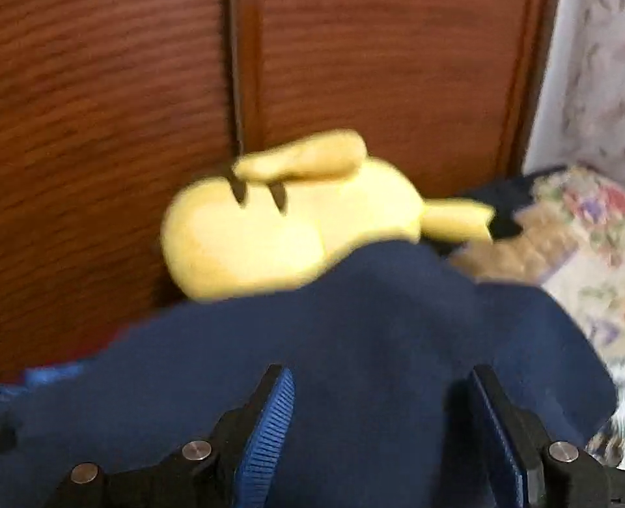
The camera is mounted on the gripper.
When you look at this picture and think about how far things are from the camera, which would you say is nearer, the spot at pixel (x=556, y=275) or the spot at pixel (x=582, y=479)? It's the spot at pixel (x=582, y=479).
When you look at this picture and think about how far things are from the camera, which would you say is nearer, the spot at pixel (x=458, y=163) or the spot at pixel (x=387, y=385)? It's the spot at pixel (x=387, y=385).
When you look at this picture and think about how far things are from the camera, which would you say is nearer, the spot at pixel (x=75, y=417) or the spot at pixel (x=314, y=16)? It's the spot at pixel (x=75, y=417).
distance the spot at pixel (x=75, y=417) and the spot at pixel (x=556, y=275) Just about 79.4cm.
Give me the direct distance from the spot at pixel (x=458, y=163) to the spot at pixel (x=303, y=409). Looks like 87.6cm.
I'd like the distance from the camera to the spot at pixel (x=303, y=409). Estimated at 13.9cm.
